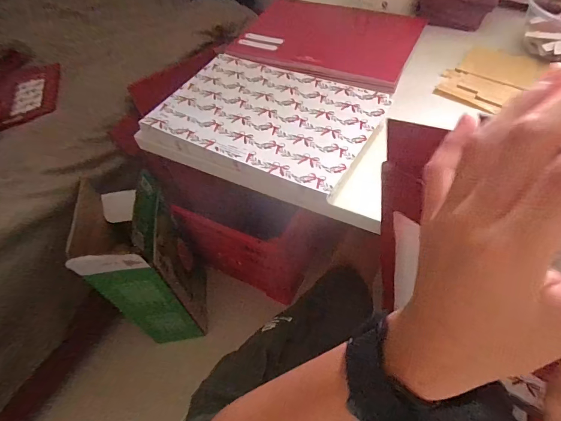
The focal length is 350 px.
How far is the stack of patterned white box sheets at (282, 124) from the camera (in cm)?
43.0
